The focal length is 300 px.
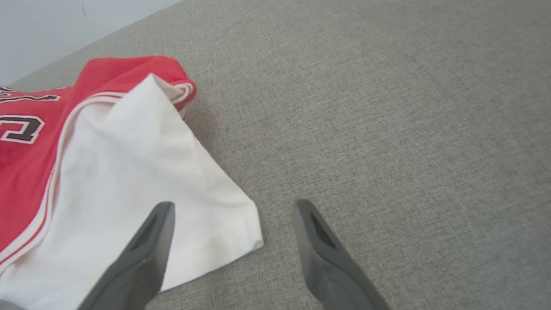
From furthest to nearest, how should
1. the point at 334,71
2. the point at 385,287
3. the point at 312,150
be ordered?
the point at 334,71 > the point at 312,150 > the point at 385,287

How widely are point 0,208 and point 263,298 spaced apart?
0.168 metres

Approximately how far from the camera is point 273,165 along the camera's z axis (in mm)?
163

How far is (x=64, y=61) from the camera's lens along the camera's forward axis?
330 mm

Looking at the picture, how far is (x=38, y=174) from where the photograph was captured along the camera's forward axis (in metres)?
0.169

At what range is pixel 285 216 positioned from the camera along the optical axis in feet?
0.471

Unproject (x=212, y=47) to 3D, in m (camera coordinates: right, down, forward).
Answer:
(-0.051, -0.086, 0.252)

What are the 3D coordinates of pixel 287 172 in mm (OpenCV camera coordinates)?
(6, 9, 159)

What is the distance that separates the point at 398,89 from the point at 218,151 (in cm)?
10.8

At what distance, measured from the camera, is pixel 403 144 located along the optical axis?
0.516ft

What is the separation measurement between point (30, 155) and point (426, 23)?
0.899 feet

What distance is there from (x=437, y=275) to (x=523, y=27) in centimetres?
16.6

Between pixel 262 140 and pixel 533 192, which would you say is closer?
pixel 533 192

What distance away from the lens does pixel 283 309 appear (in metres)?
0.119

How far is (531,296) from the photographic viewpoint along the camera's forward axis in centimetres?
10.7

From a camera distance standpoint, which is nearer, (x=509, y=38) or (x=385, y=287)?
(x=385, y=287)

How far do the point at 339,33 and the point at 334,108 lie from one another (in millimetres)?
75

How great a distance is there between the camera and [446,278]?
11.8 centimetres

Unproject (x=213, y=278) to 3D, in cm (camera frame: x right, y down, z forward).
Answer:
(-2.9, 5.8, 13.0)

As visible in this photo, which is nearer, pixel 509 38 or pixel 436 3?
pixel 509 38

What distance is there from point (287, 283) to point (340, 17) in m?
0.199

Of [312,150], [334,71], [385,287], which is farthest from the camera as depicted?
[334,71]

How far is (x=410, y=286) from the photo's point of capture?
11.8 cm
